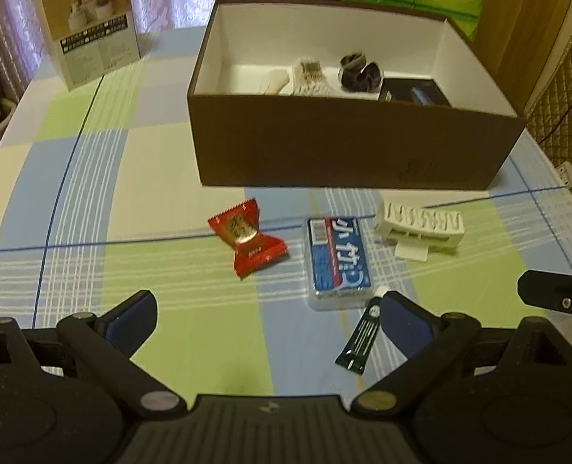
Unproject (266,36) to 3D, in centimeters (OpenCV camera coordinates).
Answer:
(-2.6, -28.0, 48.0)

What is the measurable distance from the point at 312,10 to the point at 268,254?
0.348 m

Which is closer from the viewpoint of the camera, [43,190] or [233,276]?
[233,276]

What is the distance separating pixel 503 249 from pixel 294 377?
0.878 ft

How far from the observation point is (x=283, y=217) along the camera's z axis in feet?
1.232

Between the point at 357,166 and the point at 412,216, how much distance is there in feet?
0.255

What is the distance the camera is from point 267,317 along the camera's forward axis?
31.7 centimetres

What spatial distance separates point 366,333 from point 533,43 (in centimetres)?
95.6

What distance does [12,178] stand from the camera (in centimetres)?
37.8

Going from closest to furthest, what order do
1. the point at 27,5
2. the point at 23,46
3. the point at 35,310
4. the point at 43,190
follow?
the point at 35,310 < the point at 43,190 < the point at 27,5 < the point at 23,46

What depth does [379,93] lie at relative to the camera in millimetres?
497

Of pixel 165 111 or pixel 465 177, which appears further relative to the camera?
pixel 165 111

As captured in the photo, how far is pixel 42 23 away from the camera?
391 millimetres

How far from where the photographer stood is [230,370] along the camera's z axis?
0.944 feet

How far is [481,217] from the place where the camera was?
1.277 ft

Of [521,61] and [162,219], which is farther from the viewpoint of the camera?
[521,61]

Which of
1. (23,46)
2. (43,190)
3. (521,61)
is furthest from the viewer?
(23,46)

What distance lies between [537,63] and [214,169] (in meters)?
1.004

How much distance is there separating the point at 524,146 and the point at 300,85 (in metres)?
0.352

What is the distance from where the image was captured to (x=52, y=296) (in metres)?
0.306

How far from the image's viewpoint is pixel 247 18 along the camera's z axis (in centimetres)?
45.4

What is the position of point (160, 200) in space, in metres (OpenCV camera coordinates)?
(-0.133, -0.032, 0.378)

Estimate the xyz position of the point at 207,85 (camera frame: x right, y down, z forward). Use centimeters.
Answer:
(-8.8, -16.5, 38.8)
